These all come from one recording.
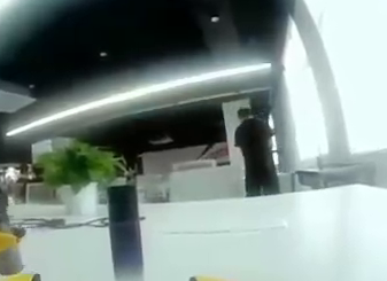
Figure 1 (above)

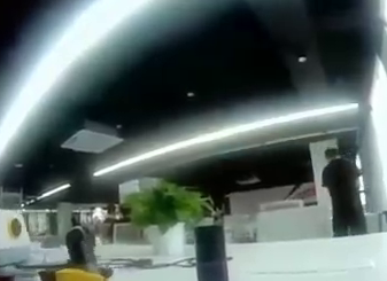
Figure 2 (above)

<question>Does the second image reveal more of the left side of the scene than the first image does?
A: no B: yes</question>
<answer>B: yes</answer>
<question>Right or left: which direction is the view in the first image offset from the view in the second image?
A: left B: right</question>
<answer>B: right</answer>
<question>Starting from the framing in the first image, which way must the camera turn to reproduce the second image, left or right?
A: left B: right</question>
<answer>A: left</answer>
